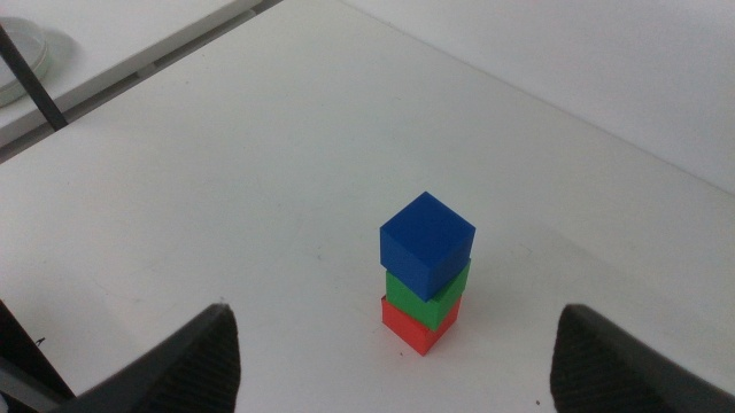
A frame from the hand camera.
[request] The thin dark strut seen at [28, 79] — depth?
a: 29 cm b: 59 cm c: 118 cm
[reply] b
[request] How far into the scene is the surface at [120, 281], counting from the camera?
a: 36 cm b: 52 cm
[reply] b
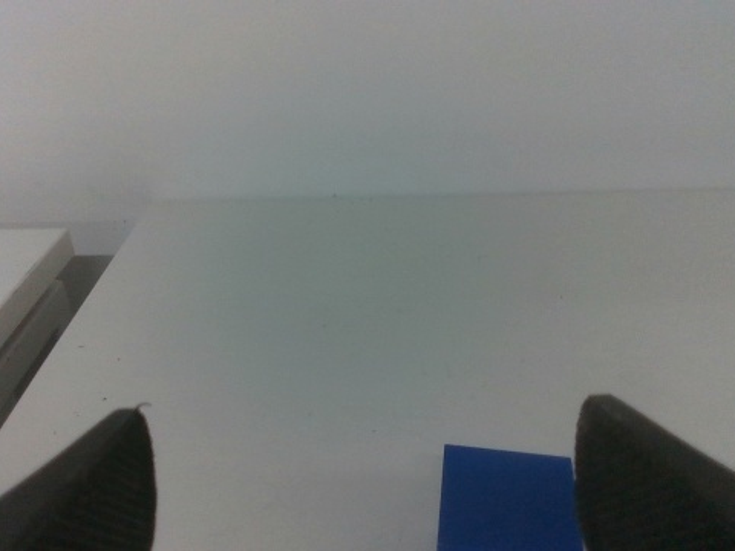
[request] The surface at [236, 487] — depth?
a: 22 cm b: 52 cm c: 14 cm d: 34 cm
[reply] d
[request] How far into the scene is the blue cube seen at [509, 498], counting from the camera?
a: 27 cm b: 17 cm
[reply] a
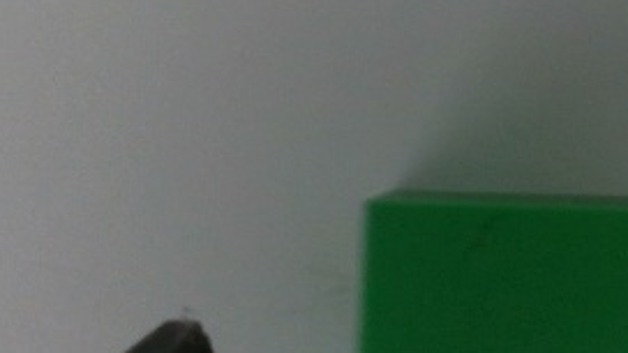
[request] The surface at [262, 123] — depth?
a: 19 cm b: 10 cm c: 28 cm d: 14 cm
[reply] a
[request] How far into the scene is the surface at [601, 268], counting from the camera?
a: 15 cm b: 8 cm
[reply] a
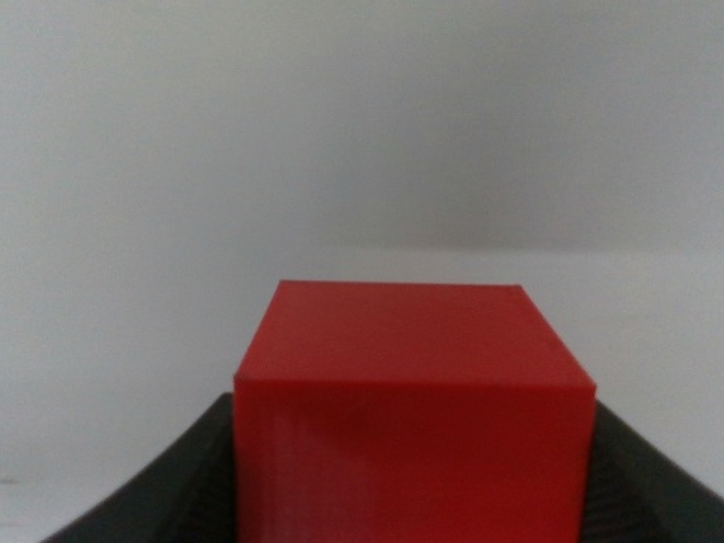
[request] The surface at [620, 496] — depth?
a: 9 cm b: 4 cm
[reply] a
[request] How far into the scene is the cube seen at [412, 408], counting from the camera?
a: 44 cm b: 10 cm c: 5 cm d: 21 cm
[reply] b
